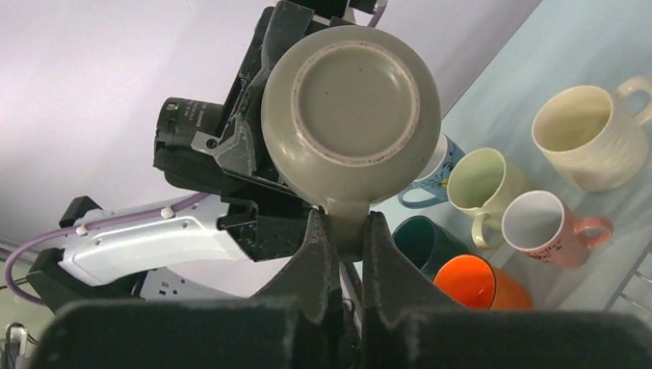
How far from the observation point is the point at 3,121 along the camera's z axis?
2.230 ft

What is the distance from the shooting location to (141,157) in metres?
0.753

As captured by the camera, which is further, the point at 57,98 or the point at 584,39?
the point at 57,98

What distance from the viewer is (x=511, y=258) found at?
51.4cm

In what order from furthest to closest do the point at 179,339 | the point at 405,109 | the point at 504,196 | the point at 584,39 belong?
1. the point at 584,39
2. the point at 504,196
3. the point at 405,109
4. the point at 179,339

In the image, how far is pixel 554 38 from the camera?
62.5cm

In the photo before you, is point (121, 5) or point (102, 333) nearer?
point (102, 333)

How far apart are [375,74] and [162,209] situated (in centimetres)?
30.4

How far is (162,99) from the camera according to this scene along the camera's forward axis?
0.711m

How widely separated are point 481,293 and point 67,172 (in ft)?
2.265

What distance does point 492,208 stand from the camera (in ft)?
1.570

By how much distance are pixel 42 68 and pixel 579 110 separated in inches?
29.76

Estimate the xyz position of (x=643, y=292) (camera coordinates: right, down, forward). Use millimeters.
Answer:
(311, 106, 383)

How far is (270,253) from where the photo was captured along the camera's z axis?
1.212 ft

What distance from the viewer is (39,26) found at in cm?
62.5

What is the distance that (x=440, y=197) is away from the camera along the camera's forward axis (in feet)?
2.023

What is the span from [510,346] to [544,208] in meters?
0.449

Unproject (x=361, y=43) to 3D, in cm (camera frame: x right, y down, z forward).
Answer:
(1.2, -4.6, 13.4)

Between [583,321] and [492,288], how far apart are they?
469 millimetres

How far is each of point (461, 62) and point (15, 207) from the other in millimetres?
849

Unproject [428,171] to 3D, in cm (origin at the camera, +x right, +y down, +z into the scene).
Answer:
(14.1, -1.7, 55.9)

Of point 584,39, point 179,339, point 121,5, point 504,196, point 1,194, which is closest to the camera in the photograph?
point 179,339

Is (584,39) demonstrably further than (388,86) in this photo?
Yes
